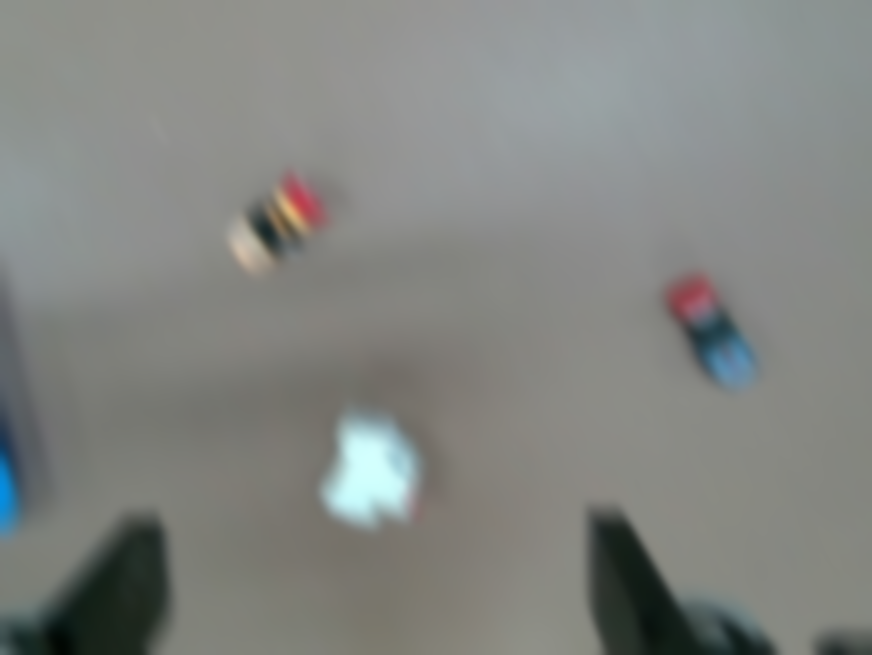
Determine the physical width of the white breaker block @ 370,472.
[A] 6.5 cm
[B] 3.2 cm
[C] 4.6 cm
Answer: A
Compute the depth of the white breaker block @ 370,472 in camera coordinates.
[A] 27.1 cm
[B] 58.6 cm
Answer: B
